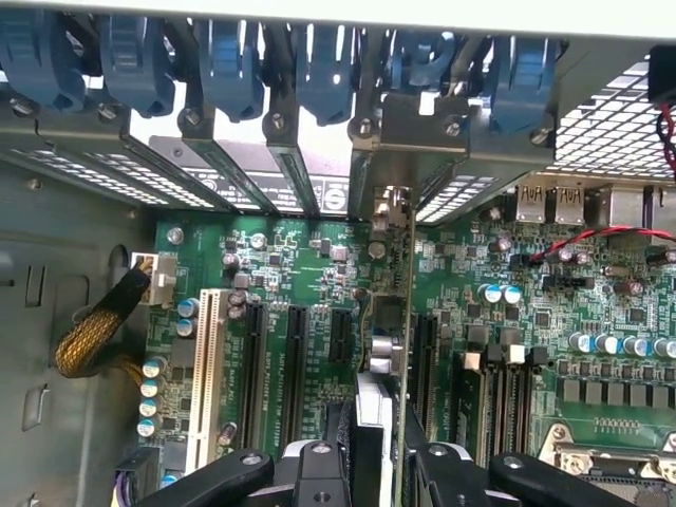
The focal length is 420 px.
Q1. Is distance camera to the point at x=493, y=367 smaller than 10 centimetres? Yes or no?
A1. no

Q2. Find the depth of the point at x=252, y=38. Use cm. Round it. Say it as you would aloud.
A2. nine centimetres

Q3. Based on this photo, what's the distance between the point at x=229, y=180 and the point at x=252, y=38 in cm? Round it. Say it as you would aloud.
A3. six centimetres

